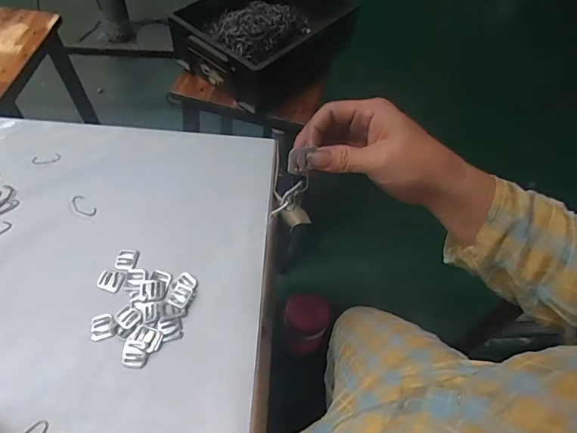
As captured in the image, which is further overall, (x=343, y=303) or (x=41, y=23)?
(x=343, y=303)

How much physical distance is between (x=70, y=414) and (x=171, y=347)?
0.107m

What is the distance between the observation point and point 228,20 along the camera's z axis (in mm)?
880

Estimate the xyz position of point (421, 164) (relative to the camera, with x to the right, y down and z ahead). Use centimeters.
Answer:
(9.9, -3.8, 32.6)

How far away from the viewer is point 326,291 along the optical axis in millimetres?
1392

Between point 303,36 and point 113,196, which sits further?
point 303,36

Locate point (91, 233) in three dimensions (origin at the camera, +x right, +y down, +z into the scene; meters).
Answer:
(-0.235, 0.020, 0.524)

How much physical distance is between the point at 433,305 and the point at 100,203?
111.2 centimetres

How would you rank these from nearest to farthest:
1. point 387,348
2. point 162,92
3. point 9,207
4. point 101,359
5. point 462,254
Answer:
point 462,254, point 101,359, point 9,207, point 387,348, point 162,92

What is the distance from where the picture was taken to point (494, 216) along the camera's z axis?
1.120ft

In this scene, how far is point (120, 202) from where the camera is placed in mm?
551

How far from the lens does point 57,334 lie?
1.492ft

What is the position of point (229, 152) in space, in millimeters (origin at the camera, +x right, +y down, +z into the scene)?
(-83, -89, 616)

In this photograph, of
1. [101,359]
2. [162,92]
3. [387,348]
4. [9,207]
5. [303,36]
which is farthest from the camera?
[162,92]

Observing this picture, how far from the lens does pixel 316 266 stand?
4.484 ft

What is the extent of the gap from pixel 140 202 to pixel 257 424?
299 millimetres

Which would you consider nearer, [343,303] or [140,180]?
[140,180]

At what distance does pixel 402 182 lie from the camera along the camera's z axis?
1.083 ft

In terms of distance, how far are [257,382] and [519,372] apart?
24.6 cm

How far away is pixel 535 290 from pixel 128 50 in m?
1.398

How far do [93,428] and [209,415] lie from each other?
106 mm

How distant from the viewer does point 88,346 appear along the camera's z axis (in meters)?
0.449

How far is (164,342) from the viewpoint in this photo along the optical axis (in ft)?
1.502
